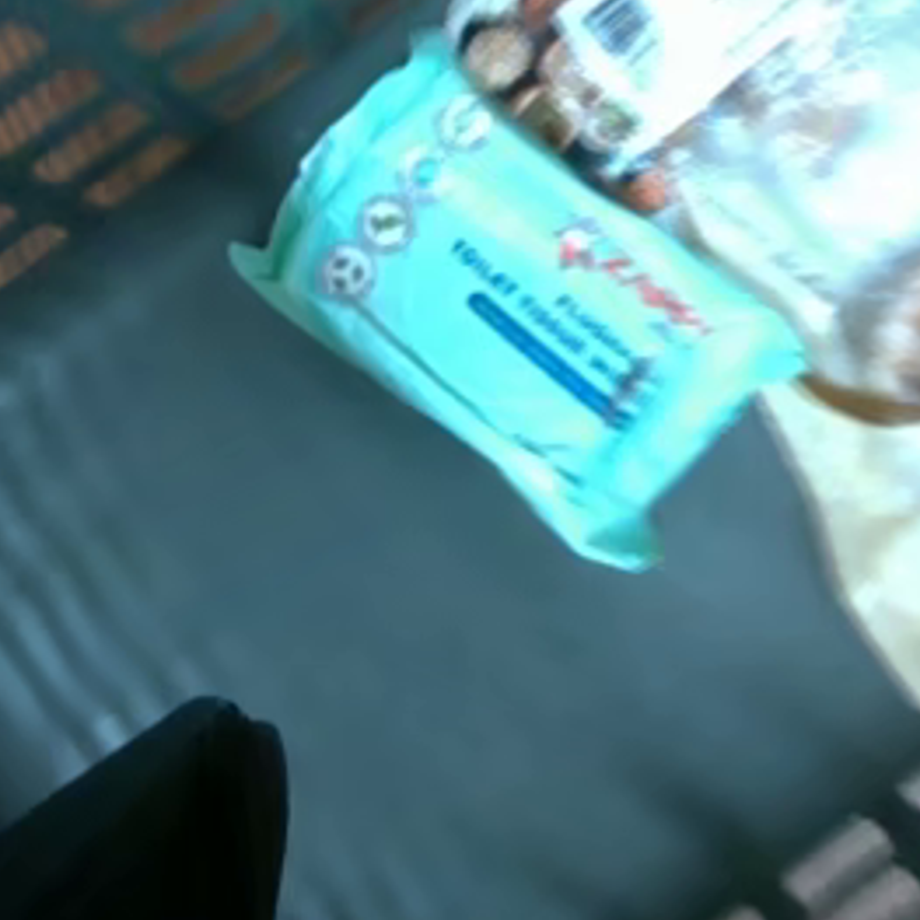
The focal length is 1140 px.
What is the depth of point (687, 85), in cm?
26.9
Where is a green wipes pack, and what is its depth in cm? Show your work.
Position in the image: (533, 316)
Opposite edges: (318, 142), (700, 449)
Size in pixels = sqrt((700 - 318)^2 + (449 - 142)^2) = 490 px
Physical size ≈ 12.1 cm
Distance = focal length * physical size / size in pixels = 1140 * 12.1 / 490 = 28.2 cm
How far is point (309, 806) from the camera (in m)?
0.295
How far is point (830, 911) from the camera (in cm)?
25.7
